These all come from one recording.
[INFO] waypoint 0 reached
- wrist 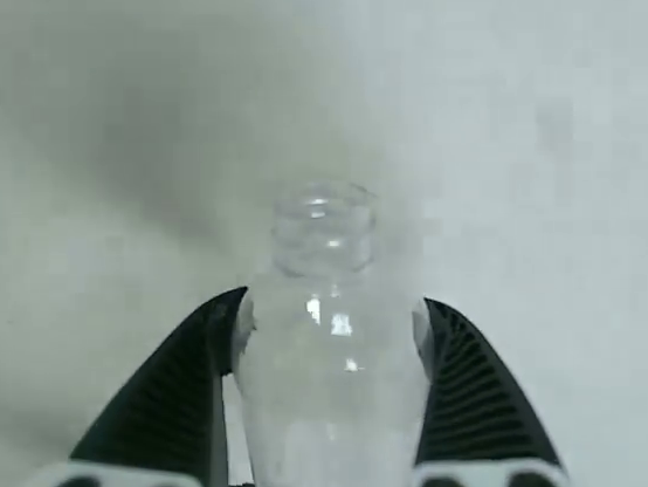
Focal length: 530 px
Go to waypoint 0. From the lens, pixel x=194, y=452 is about 8.7 centimeters away.
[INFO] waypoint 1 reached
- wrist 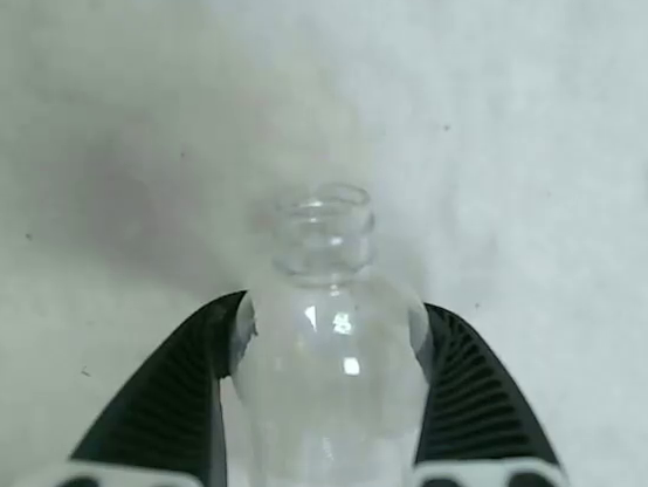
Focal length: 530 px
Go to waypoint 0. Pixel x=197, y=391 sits 10.1 centimeters from the camera.
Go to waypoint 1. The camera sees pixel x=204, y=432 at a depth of 9.1 centimeters.
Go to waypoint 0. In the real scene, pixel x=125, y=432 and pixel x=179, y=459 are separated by 1.1 centimeters, point to point.
